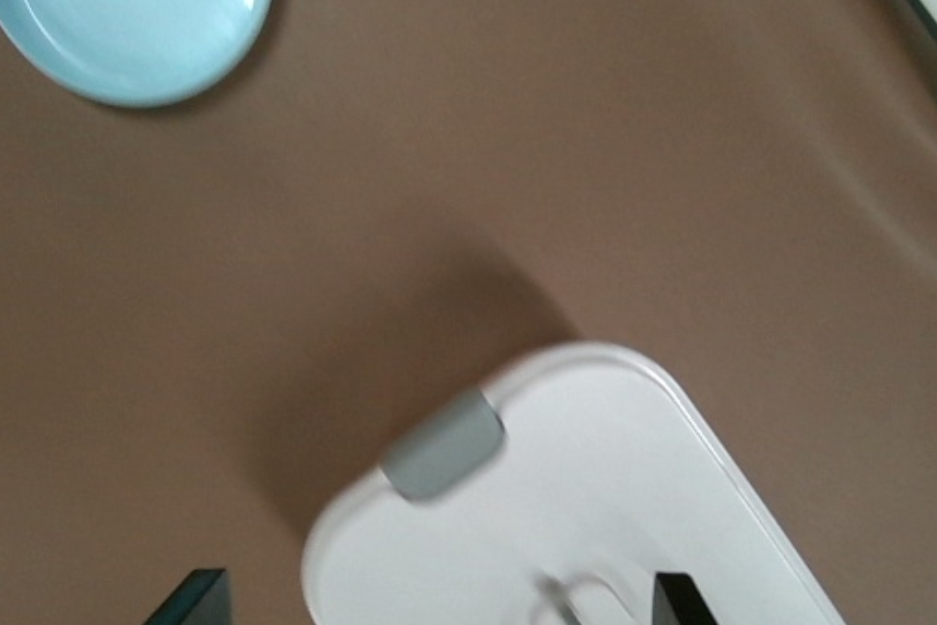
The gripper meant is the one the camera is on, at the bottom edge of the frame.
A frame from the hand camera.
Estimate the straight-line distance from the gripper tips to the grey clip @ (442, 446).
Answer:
20.4cm.
